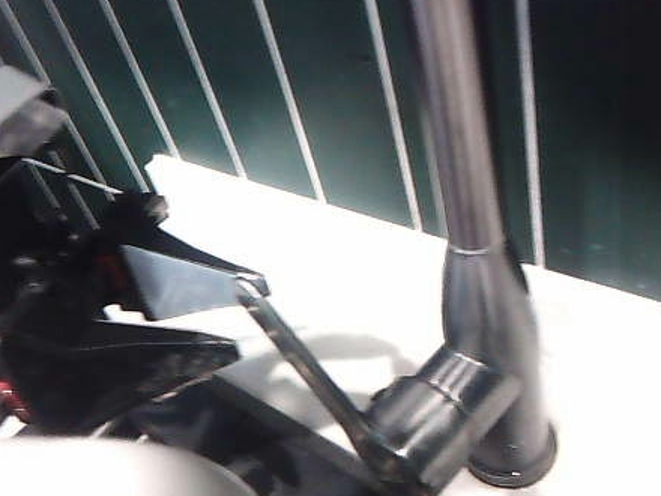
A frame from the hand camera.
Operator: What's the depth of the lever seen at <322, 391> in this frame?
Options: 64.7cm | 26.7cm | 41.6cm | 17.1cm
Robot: 26.7cm
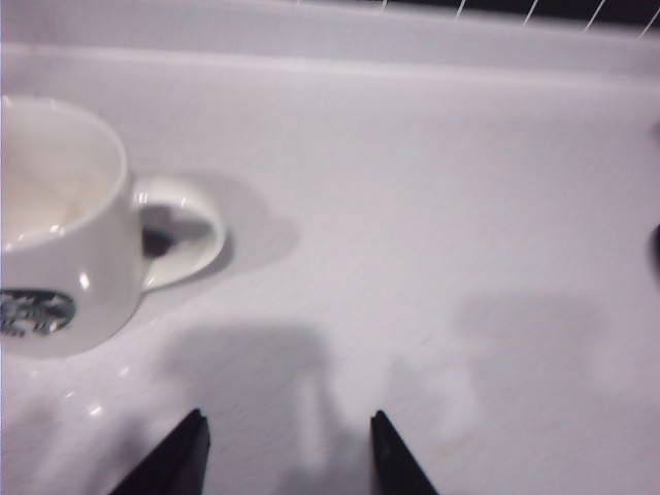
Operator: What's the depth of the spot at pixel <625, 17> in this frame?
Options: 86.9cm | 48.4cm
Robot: 48.4cm
